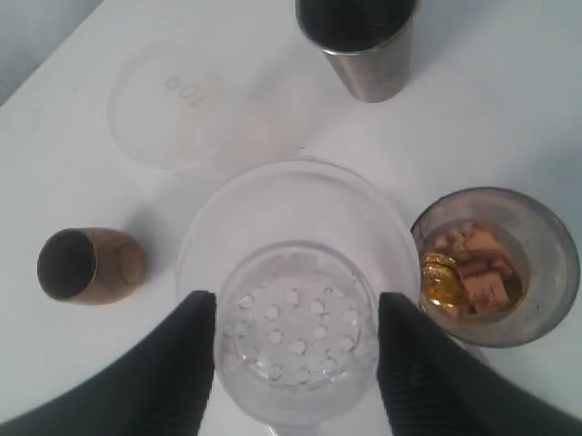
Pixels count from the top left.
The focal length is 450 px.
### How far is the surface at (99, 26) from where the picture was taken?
57.6 cm

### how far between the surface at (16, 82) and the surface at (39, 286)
28.4 cm

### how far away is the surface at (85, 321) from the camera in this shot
48.7 cm

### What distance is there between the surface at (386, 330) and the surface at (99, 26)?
59.3 cm

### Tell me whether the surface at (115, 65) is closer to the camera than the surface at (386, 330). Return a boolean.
false

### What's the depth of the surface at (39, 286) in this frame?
51.8 cm

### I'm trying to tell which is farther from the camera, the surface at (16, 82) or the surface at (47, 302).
the surface at (16, 82)

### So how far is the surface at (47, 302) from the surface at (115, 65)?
28.9 cm

